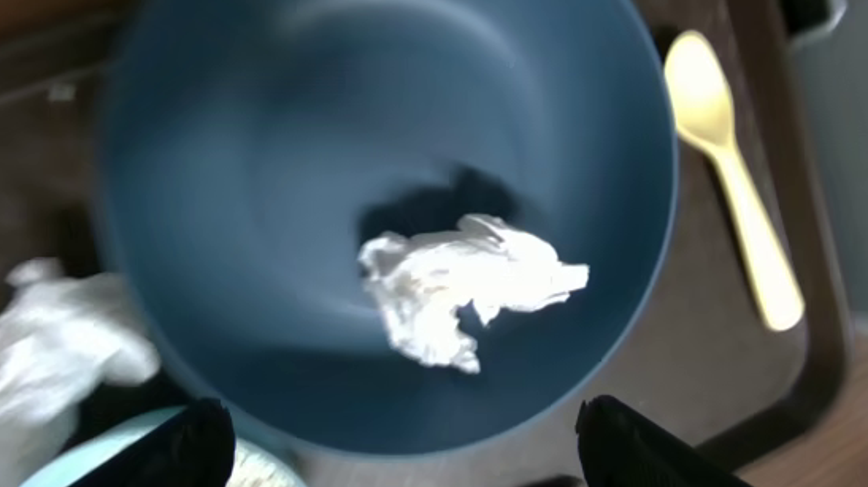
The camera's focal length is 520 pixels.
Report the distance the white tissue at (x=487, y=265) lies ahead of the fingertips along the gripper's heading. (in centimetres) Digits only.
9.8
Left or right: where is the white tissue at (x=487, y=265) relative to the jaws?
right
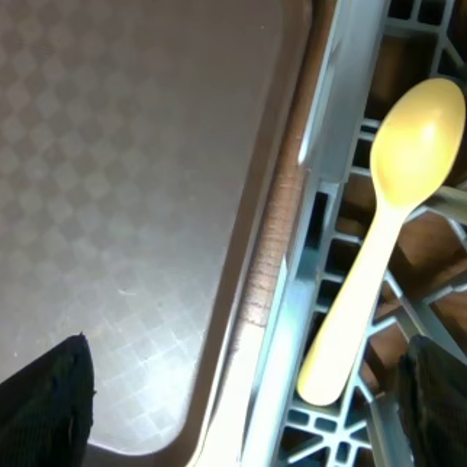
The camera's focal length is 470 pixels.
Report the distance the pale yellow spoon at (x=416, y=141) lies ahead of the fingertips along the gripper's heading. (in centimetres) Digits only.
10.5
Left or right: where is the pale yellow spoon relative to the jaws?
right
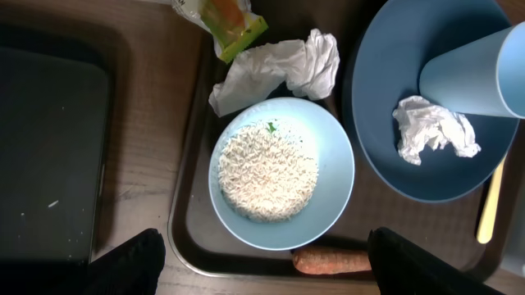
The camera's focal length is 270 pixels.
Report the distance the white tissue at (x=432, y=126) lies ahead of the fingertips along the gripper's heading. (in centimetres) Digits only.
16.7
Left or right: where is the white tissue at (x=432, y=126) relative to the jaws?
right
